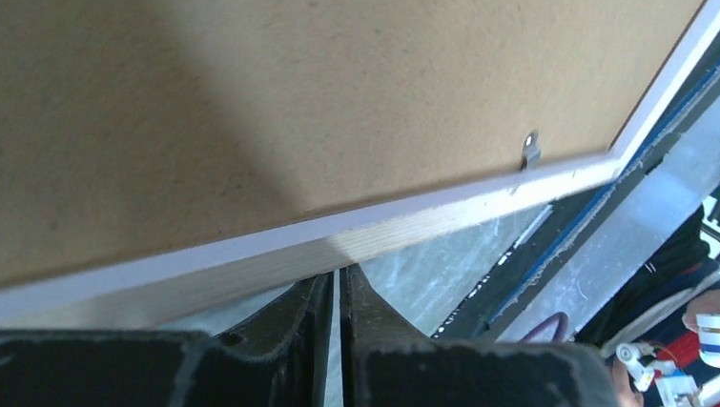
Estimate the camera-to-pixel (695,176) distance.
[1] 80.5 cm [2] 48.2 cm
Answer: 2
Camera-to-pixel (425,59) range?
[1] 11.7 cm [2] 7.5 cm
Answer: 1
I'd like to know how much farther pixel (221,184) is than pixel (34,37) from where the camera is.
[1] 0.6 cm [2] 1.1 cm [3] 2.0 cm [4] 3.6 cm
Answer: 4
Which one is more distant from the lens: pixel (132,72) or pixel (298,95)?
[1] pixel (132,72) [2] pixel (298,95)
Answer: 2
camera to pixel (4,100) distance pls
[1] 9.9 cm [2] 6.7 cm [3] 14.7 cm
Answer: 2
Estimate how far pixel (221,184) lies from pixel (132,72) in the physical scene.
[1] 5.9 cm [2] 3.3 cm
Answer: 2
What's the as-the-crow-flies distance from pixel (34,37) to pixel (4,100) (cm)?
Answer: 1.2 cm
